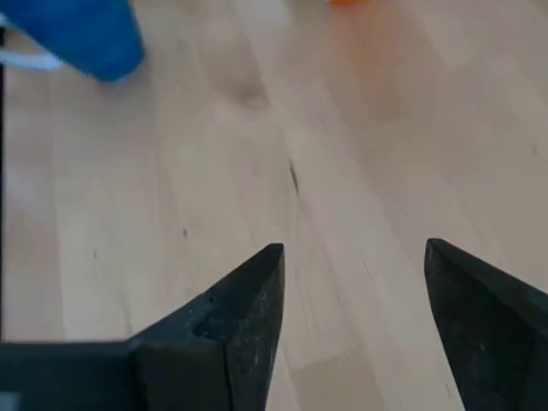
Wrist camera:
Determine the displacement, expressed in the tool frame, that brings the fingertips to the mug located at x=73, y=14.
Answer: Left: 18.5 centimetres / up: 8.1 centimetres / forward: 20.6 centimetres.
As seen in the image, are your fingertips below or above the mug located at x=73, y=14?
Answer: Below.
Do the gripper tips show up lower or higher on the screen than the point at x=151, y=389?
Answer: Higher.
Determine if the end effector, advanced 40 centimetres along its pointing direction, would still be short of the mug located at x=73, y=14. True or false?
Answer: False.
